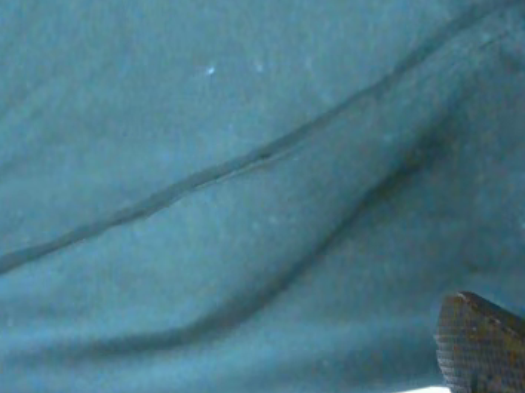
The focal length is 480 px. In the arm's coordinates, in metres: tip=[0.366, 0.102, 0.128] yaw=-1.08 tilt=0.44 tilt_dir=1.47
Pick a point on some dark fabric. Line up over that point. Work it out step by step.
Dark fabric: at (227, 110)
Where the gripper would land: (324, 165)
Error right in the image ≈ -0.048 m
Error up in the image ≈ 0.023 m
Image right, in the arm's axes = (cos(yaw), sin(yaw)) = (cos(-1.08), sin(-1.08)) = (0.471, -0.882)
Image up, in the arm's axes = (-sin(yaw), cos(yaw)) = (0.882, 0.471)
Move = error right × image right + error up × image up = -0.048 × (0.471, -0.882) + 0.023 × (0.882, 0.471) = (-0.002, 0.053) m
Target = tip + move = (0.366, 0.102) + (-0.002, 0.053) = (0.364, 0.155) m
Length of the move = √((-0.002)² + 0.053²) = 0.053 m
Lined up before moving (within 0.02 m)? 0.053 ≥ 0.02, so no
